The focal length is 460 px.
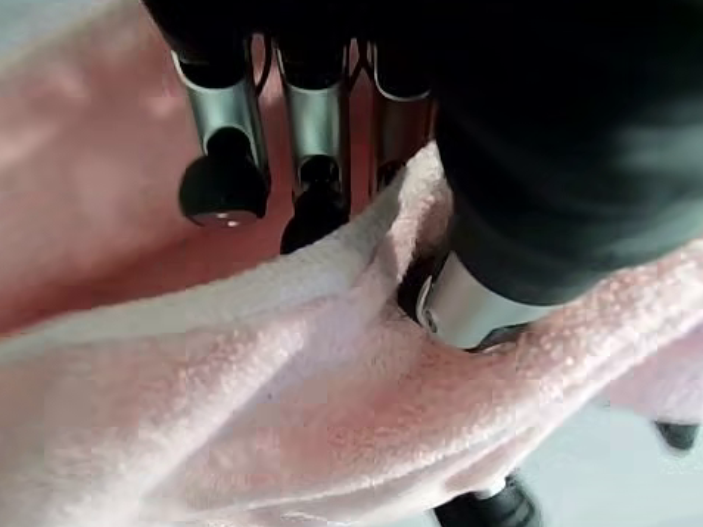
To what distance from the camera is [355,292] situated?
5.20 inches

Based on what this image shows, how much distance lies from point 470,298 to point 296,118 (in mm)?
76

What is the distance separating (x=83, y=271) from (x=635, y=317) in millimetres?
212

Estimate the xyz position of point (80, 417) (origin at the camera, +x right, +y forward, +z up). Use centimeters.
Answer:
(-8.3, 14.7, -4.8)

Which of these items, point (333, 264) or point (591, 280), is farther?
point (333, 264)

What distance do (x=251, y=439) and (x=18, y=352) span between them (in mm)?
81

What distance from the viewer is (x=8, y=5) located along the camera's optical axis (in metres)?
0.199

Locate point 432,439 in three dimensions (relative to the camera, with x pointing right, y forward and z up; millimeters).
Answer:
(23, 126, -49)

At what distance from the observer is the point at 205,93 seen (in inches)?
5.02

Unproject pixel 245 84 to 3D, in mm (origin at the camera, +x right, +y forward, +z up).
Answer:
(-28, 129, 47)

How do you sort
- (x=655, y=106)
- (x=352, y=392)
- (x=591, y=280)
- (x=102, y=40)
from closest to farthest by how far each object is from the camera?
1. (x=655, y=106)
2. (x=591, y=280)
3. (x=352, y=392)
4. (x=102, y=40)

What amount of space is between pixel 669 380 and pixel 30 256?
0.823 feet

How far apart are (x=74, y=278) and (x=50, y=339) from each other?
0.212 ft

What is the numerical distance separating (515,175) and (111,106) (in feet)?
0.556

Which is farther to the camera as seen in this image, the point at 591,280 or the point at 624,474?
the point at 624,474

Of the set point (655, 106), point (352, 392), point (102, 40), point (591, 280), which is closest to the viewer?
point (655, 106)

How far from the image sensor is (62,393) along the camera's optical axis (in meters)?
0.148

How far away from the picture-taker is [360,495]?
0.148 meters

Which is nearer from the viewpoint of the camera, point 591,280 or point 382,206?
point 591,280

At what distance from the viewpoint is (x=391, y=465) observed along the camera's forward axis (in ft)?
0.432

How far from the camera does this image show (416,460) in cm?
12.9

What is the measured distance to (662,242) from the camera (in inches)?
2.61

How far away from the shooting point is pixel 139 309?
0.474 feet
